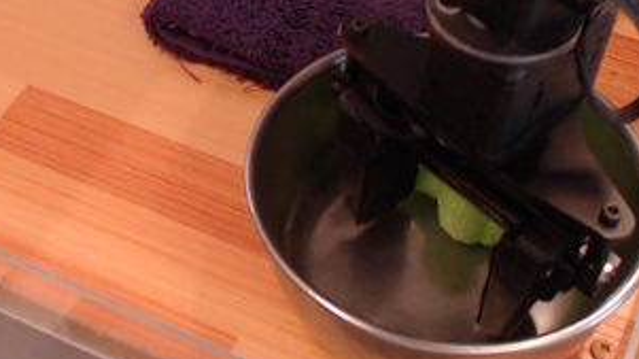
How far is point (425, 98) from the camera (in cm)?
36.0
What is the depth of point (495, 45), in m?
0.322
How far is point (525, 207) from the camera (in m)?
0.366
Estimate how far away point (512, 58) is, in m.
0.319
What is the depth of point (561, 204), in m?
0.344
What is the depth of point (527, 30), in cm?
31.7
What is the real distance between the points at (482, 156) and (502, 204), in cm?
2.3
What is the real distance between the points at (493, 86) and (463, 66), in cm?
1.0
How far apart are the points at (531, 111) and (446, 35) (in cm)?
4.3
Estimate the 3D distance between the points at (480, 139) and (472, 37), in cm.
3.8
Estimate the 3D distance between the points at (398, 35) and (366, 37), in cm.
1.0
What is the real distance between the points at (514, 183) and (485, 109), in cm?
2.4
